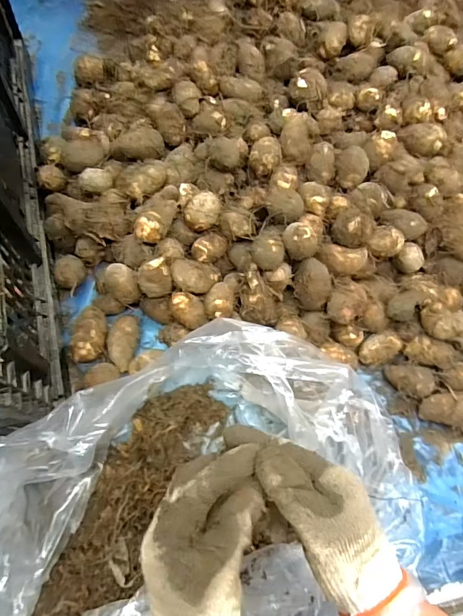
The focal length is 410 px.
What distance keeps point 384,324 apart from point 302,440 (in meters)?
0.162

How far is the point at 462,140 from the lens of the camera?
50.4 cm

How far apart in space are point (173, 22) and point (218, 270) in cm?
40.2

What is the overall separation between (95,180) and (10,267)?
173 mm

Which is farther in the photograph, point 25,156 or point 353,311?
point 25,156

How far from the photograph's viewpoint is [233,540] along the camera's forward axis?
0.854 ft

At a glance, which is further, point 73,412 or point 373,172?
point 373,172

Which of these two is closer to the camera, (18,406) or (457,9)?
(18,406)

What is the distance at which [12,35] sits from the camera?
0.575 meters

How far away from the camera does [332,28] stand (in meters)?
0.547

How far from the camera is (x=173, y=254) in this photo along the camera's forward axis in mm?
459

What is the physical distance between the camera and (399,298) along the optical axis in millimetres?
454

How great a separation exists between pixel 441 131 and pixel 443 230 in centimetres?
13.2

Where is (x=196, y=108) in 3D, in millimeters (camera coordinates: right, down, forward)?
(-46, -264, 534)

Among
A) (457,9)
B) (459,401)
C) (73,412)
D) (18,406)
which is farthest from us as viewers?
(457,9)

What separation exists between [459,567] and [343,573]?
0.796 feet

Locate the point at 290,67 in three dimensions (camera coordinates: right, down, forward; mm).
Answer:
(82, -336, 565)

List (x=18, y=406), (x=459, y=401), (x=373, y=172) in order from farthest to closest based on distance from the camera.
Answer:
(x=373, y=172)
(x=459, y=401)
(x=18, y=406)

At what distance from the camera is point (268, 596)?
0.376 m

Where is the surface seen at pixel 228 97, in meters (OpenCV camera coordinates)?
(-0.004, -0.280, 0.538)

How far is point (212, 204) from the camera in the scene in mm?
463

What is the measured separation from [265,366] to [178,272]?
170mm

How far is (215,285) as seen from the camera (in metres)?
0.458
